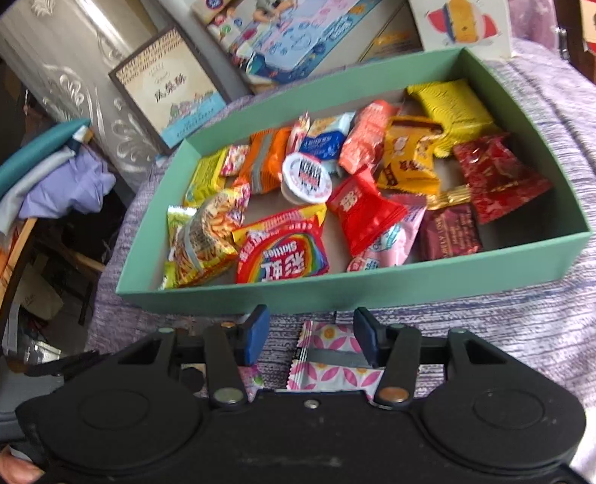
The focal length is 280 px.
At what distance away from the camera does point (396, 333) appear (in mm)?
89

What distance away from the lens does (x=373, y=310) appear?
0.181m

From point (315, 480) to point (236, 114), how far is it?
362mm

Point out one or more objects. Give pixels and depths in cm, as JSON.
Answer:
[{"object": "flower-print packet", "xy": [329, 354], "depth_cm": 16.8}, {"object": "framed card", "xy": [175, 90], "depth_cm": 44.2}]

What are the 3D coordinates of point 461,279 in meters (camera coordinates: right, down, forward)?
(0.086, 0.019, 0.129)

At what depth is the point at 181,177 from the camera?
1.153ft

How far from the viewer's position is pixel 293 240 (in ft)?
0.685

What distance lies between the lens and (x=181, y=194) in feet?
1.143

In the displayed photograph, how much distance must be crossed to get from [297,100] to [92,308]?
6.269 feet

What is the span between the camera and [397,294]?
15.3 centimetres

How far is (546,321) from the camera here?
4.60 inches

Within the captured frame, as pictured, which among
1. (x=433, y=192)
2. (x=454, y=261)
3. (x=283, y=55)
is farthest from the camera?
(x=283, y=55)

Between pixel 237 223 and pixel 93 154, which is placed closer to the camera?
pixel 237 223

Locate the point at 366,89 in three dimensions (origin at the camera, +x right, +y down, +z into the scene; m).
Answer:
(0.075, -0.170, 0.275)

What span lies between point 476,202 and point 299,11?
385 mm

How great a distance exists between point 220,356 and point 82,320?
203.4 cm

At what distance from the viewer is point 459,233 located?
16.6 cm

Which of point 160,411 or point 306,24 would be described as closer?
point 160,411
